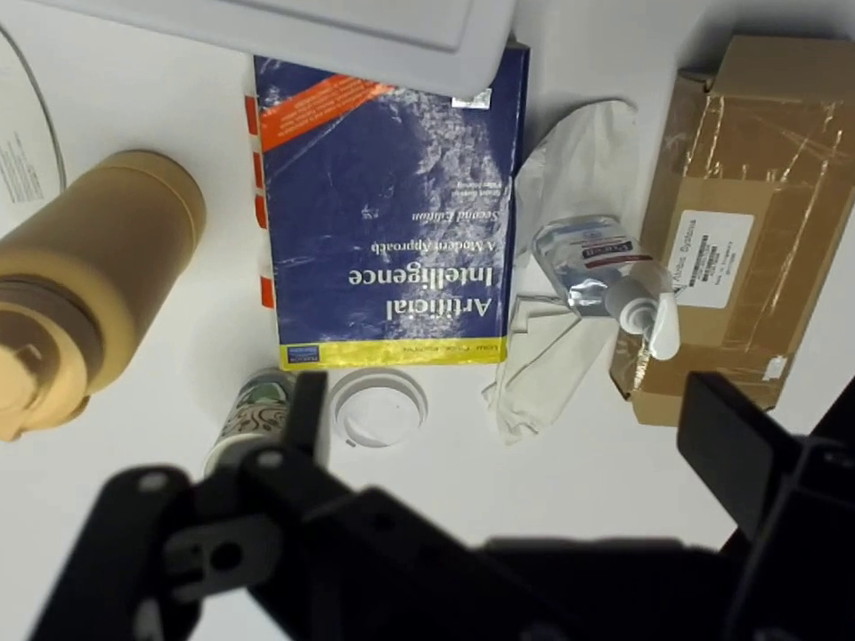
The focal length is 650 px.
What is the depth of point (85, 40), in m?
0.449
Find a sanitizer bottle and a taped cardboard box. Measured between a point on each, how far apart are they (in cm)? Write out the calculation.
Sanitizer bottle: pixel (598, 262), depth ≈ 44.8 cm
Taped cardboard box: pixel (776, 214), depth ≈ 47.3 cm
Offset across the image ≈ 14.2 cm
Depth offset = 47.3 - 44.8 = 2.5 cm
Straight-line distance = √(offset across the image² + depth offset²) = √(14.2² + 2.5²) = 14.4 cm
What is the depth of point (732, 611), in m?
0.073
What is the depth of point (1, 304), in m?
0.286
